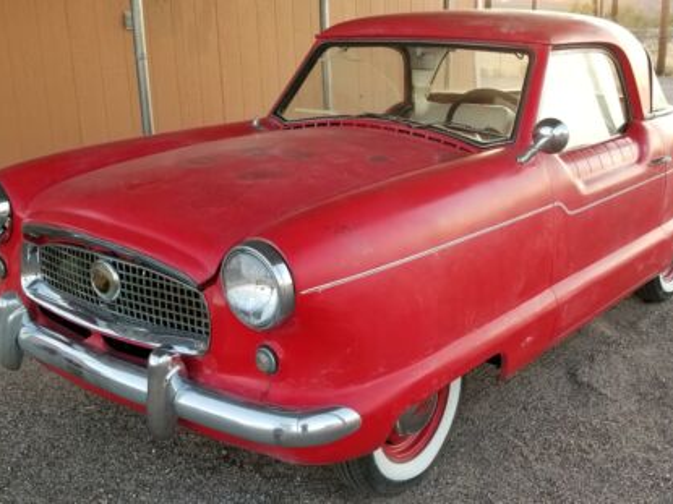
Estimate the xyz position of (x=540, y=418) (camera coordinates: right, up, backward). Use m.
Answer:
(0.78, -0.64, -3.18)

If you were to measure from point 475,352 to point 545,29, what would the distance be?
1.52m

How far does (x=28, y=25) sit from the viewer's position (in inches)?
235

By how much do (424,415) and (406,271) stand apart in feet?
2.14

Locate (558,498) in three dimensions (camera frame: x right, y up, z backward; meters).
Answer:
(0.71, -0.79, -2.65)

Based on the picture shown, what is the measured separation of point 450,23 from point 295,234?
1.78 m

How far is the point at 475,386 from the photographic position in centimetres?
346

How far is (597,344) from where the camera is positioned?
3.89 m

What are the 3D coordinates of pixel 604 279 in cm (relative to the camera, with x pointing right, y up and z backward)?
(107, -11, -330)

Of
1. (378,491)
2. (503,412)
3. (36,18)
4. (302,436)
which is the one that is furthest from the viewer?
(36,18)

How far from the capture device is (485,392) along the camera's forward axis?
3.40 metres

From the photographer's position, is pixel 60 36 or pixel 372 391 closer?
pixel 372 391

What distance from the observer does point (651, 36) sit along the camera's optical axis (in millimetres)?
30691

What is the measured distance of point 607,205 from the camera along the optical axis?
3.29m

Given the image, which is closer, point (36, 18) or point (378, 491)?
point (378, 491)

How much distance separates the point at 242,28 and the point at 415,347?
18.2 ft

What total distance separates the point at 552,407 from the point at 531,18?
163 centimetres

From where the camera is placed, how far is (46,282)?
9.35 ft

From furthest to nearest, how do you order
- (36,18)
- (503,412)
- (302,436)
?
(36,18) > (503,412) > (302,436)

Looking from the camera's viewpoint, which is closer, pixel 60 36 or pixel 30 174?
pixel 30 174

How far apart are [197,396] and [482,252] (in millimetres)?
960

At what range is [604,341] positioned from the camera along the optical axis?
12.9 ft

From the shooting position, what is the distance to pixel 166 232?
7.82ft
